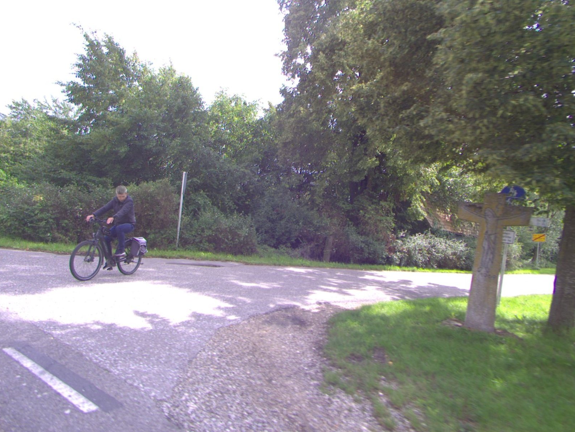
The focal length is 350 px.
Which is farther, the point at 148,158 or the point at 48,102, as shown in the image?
the point at 48,102

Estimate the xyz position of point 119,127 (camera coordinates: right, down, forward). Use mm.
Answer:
(-6122, -3085, 13001)

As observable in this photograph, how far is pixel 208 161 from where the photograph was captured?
16.3 metres

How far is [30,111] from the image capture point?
2167 cm

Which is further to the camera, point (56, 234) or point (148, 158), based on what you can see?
point (148, 158)

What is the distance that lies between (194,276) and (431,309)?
17.5 ft

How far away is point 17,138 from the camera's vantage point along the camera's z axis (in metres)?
21.1

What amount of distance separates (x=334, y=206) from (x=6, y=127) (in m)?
19.6

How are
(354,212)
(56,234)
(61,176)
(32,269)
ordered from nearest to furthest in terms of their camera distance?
1. (32,269)
2. (56,234)
3. (61,176)
4. (354,212)

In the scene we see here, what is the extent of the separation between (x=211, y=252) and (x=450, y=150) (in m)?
9.12

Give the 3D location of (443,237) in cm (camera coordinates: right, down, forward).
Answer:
(941, 126, 2144)

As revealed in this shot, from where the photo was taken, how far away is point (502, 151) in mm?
3944

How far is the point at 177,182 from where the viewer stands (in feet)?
48.0

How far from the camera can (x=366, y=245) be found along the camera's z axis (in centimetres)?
1577

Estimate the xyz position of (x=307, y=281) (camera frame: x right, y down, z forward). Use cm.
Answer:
(56, 178, 990)

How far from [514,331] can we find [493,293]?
994 mm

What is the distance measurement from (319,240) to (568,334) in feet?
34.6

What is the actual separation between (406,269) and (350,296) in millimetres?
8760

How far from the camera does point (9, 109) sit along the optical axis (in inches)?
905

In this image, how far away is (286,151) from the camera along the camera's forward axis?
1823 centimetres

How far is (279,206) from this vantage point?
1679cm

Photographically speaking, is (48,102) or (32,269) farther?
(48,102)

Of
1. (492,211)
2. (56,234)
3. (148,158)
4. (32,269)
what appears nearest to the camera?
(492,211)
